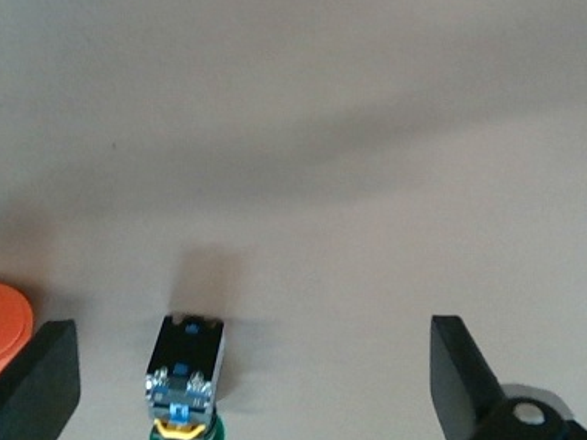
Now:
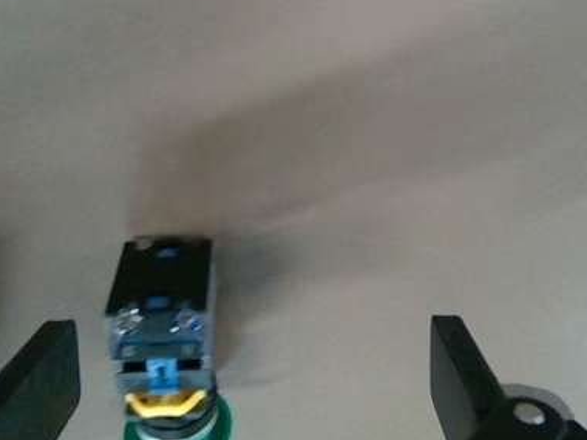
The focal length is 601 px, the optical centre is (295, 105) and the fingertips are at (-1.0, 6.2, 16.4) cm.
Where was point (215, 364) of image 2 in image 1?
[217, 398]
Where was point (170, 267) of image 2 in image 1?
[192, 342]
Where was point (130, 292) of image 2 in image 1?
[163, 358]
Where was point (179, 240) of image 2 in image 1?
[202, 319]
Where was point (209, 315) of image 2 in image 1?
[215, 375]
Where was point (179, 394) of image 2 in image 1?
[188, 425]
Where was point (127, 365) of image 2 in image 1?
[156, 403]
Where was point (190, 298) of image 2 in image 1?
[202, 370]
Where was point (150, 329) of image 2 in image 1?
[174, 387]
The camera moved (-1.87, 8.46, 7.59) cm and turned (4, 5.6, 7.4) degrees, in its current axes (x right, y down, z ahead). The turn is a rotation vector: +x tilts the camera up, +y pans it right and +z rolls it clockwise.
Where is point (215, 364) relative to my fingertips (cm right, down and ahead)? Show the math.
Same point in image 1: (217, 398)
Lens distortion: small
Corrected for the turn = (217, 398) rotated by (-4, -5.6, -7.4) degrees = (196, 469)
Parallax in y = 469 − 364 = 105 px
Pixels from centre = 469 − 105 = 364 px
Depth = (focal length × move down − pixels from centre × move ahead) / parallax = (601 × 8.46 − 364 × 7.59) / 105 = (5084.46 − 2762.76) / 105 = 2321.7 / 105 = 22.1 cm
Right of the camera = (x − centre x) × depth / focal length = (215 − 295) × 22.1 / 601 = -2.9 cm
Down from the camera = (y − centre y) × depth / focal length = (364 − 105) × 22.1 / 601 = 9.5 cm
Offset = (right, down, depth) − fingertips = (-2.9, 9.5, 22.1) − (-1.0, 6.2, 16.4) = (-1.9, 3.3, 5.7) cm
Between the fingers? no
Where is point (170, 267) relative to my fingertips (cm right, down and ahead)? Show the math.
Same point in image 1: (192, 342)
Lens distortion: small
Corrected for the turn = (192, 342) rotated by (-4, -5.6, -7.4) degrees = (162, 413)
Parallax in y = 413 − 267 = 146 px
Pixels from centre = 413 − 105 = 308 px
Depth = (focal length × move down − pixels from centre × move ahead) / parallax = (601 × 8.46 − 308 × 7.59) / 146 = (5084.46 − 2337.72) / 146 = 2746.74 / 146 = 18.8 cm
Right of the camera = (x − centre x) × depth / focal length = (170 − 295) × 18.8 / 601 = -3.9 cm
Down from the camera = (y − centre y) × depth / focal length = (267 − 105) × 18.8 / 601 = 5.1 cm
Offset = (right, down, depth) − fingertips = (-3.9, 5.1, 18.8) − (-1.0, 6.2, 16.4) = (-2.9, -1.1, 2.4) cm
Between the fingers? no
